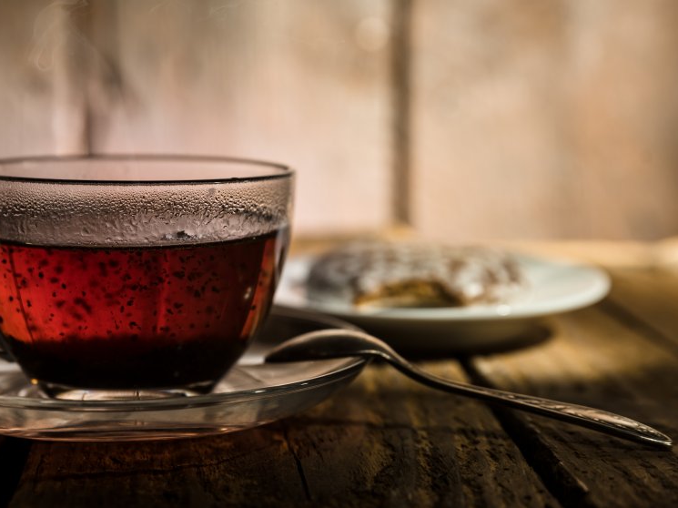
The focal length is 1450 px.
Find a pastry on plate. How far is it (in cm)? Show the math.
Pixel: (414, 274)
Edge pixels: (308, 276), (521, 278)
Size in pixels = sqrt((521 - 308)**2 + (278 - 276)**2) = 213 px
Real size ~ 9.2 cm
Depth = focal length * real size / size in pixels = 1450 * 9.2 / 213 = 62.6 cm
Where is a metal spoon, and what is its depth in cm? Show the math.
Pixel: (490, 395)
Edge pixels: (288, 340), (672, 441)
Size in pixels = sqrt((672 - 288)**2 + (441 - 340)**2) = 397 px
Real size ~ 12.5 cm
Depth = focal length * real size / size in pixels = 1450 * 12.5 / 397 = 45.7 cm
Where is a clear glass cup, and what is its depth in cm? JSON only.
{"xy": [105, 265], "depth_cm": 44.5}
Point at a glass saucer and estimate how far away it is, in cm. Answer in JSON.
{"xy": [133, 418], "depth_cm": 40.9}
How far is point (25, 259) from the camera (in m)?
0.453
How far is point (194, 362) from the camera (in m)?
0.465
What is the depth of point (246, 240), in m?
0.463
